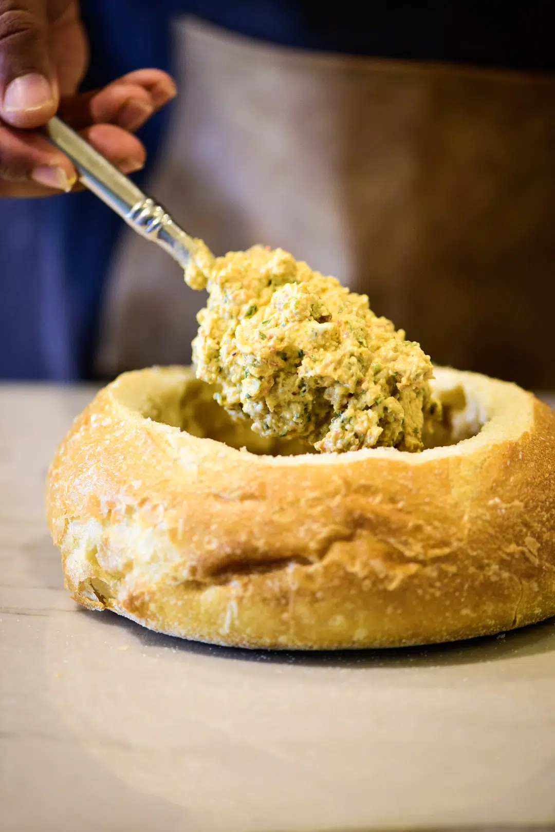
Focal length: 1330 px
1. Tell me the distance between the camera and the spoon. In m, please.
about 0.481 meters
